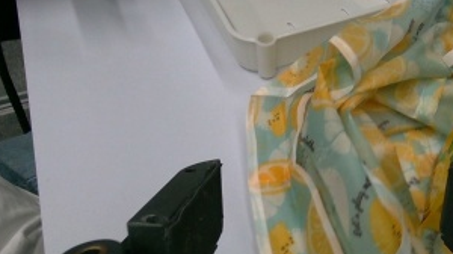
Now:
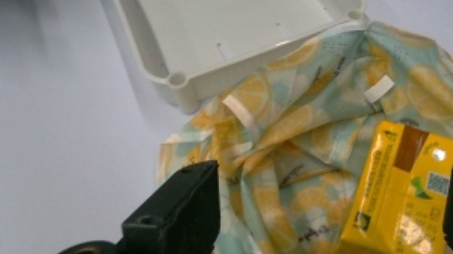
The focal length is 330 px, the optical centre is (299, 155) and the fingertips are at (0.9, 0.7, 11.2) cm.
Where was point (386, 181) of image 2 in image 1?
out of view
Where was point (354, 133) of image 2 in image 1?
[439, 89]
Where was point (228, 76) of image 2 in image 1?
[307, 42]
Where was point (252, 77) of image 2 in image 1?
[352, 25]
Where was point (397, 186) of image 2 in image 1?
out of view
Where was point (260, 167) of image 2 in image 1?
[358, 110]
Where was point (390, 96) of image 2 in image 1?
out of view
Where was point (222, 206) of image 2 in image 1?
[337, 131]
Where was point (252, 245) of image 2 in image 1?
[367, 172]
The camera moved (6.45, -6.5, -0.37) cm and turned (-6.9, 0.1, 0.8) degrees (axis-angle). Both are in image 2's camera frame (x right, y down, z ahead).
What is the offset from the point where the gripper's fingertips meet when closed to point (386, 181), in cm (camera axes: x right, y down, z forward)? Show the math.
Match in image 1: out of view, so can't triangulate
Depth ≈ 14.2 cm
Right of the camera = (x - centre x) · depth / focal length = (386 - 299) · 14.2 / 330 = 3.7 cm
Down from the camera = (y - centre y) · depth / focal length = (181 - 155) · 14.2 / 330 = 1.1 cm
Offset = (right, down, depth) - fingertips = (3.7, 1.1, 14.2) - (0.9, 0.7, 11.2) = (2.8, 0.4, 3.0) cm
Between the fingers? no
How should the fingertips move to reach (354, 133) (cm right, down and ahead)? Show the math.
Match in image 1: (439, 89)
Lens distortion: small
Corrected for the turn = (439, 89) rotated by (6.9, -0.1, -0.8) degrees = (442, 44)
Disparity in y = 44 - 133 = -89 px
Pixels from centre = 44 - 155 = -111 px
Depth = (focal length · move down - pixels from centre · move ahead) / disparity = (330 · (-6.5) - (-111) · (-0.37)) / (-89) = (-2145 - 41.07) / (-89) = -2186.07 / (-89) = 24.6 cm
Right of the camera = (x - centre x) · depth / focal length = (354 - 299) · 24.6 / 330 = 4.1 cm
Down from the camera = (y - centre y) · depth / focal length = (133 - 155) · 24.6 / 330 = -1.6 cm
Offset = (right, down, depth) - fingertips = (4.1, -1.6, 24.6) - (0.9, 0.7, 11.2) = (3.2, -2.3, 13.4) cm
Between the fingers? no
